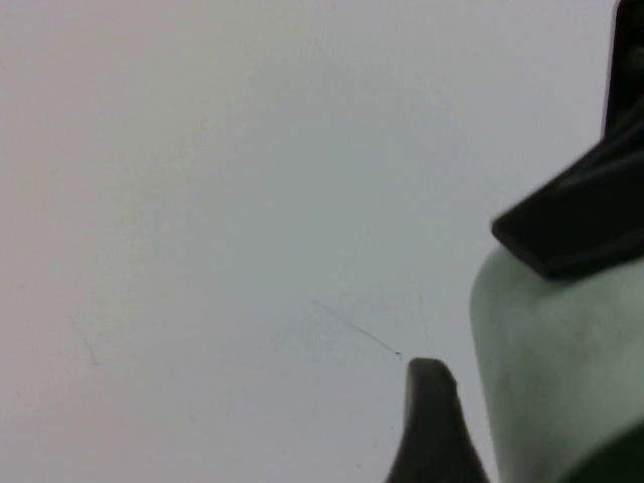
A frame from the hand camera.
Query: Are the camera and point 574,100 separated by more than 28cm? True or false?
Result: True
